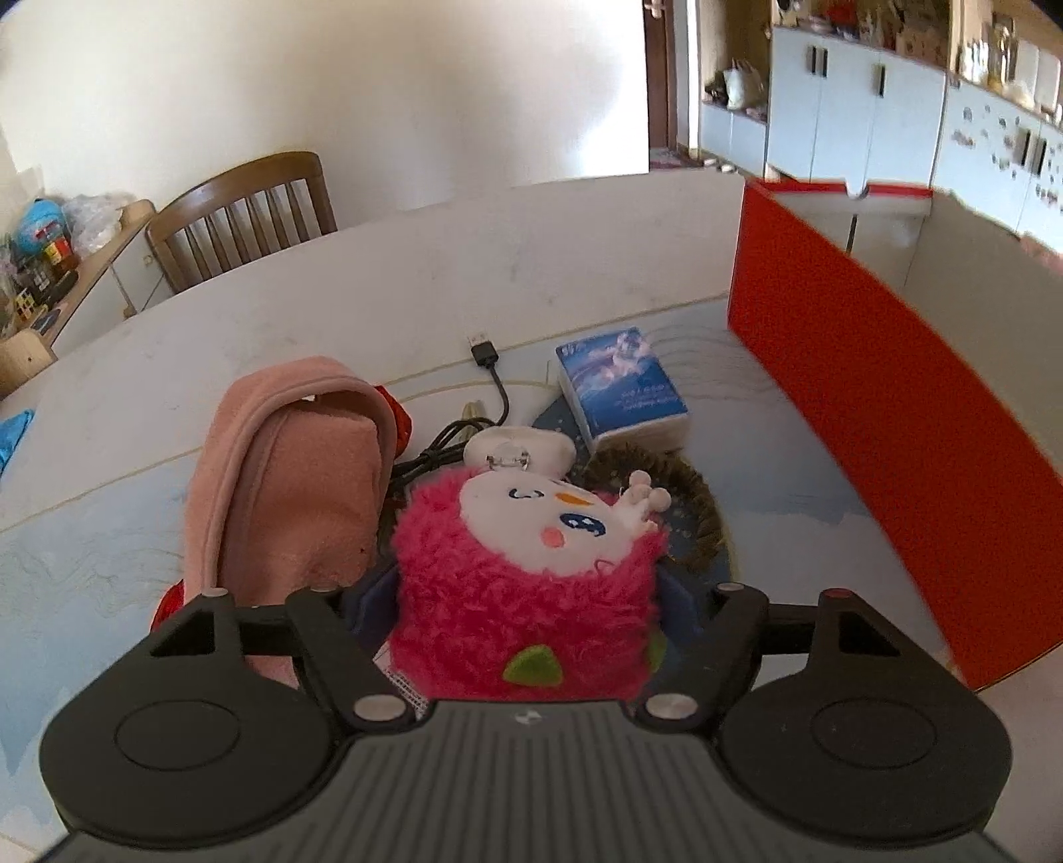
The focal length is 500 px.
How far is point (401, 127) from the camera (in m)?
0.979
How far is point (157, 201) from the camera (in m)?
0.862
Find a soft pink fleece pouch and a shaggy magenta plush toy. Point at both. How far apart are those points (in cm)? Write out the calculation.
Soft pink fleece pouch: at (293, 485), depth ≈ 17.4 cm
Shaggy magenta plush toy: at (525, 598), depth ≈ 11.2 cm
Difference across the image ≈ 9.0 cm
Depth difference = 17.4 - 11.2 = 6.2 cm
Straight-line distance = √(difference across the image² + depth difference²) = √(9.0² + 6.2²) = 10.9 cm
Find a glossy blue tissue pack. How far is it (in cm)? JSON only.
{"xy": [622, 389], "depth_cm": 25.0}
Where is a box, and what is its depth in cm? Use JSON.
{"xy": [884, 452], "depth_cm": 19.0}
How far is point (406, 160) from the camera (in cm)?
104.2
